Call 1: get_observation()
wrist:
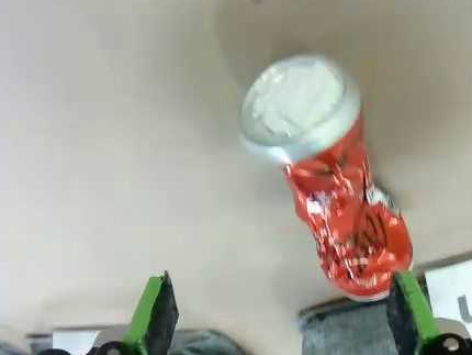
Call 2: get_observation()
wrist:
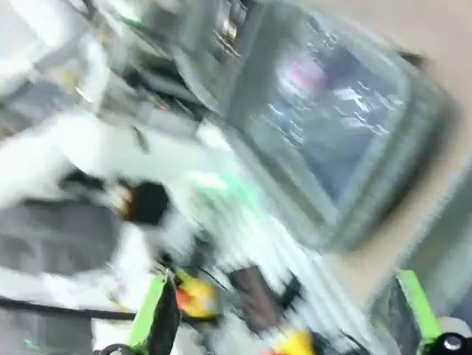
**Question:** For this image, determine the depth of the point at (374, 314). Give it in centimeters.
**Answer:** Approximately 33 cm.

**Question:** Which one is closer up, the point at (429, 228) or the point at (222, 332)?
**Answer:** The point at (429, 228).

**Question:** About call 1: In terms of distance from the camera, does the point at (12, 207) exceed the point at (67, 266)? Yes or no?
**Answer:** No.

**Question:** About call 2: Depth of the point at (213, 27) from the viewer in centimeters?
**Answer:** Approximately 84 cm.

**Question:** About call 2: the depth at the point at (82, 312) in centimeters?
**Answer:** Approximately 66 cm.

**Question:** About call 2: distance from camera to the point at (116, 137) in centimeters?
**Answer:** Approximately 90 cm.

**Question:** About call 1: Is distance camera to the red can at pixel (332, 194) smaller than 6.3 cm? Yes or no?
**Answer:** No.

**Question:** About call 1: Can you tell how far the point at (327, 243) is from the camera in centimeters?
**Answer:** Approximately 18 cm.

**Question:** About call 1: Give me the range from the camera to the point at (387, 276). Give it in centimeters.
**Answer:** Approximately 19 cm.

